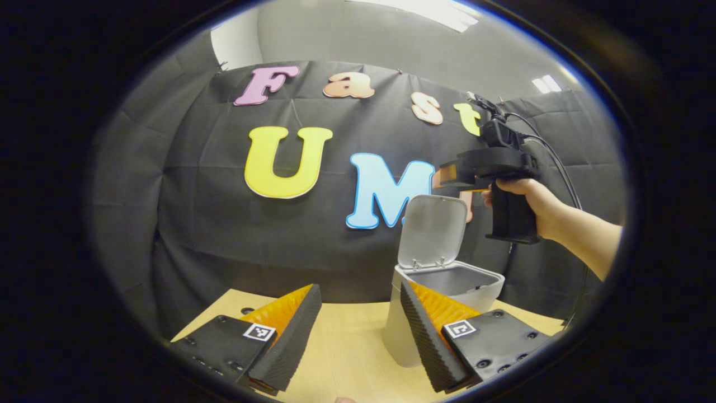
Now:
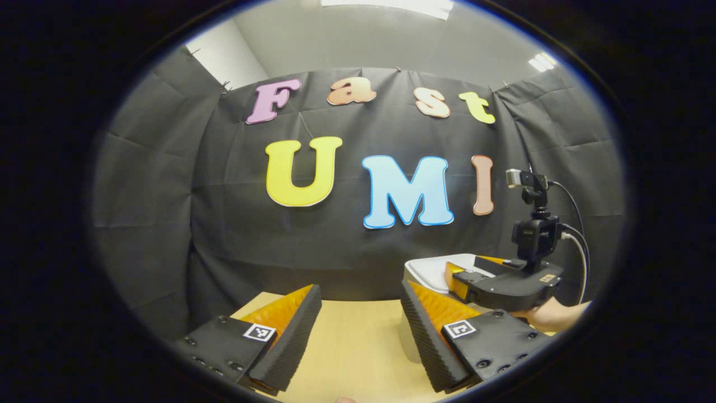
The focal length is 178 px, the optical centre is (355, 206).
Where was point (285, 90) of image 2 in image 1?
[281, 76]
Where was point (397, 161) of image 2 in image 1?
[386, 161]
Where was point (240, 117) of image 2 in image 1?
[229, 98]
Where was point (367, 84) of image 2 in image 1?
[366, 81]
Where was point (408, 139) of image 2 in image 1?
[399, 141]
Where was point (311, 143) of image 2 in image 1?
[299, 132]
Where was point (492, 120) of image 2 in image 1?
[481, 133]
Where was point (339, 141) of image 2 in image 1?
[329, 133]
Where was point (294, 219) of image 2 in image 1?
[271, 211]
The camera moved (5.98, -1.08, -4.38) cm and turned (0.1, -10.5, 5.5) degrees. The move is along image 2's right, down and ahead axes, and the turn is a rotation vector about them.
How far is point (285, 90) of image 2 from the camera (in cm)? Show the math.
Match in image 1: (281, 76)
Lens distortion: too large to triangulate
Estimated depth ≈ 81.1 cm
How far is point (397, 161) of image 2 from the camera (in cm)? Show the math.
Match in image 1: (386, 161)
Lens distortion: too large to triangulate
Estimated depth ≈ 75.8 cm
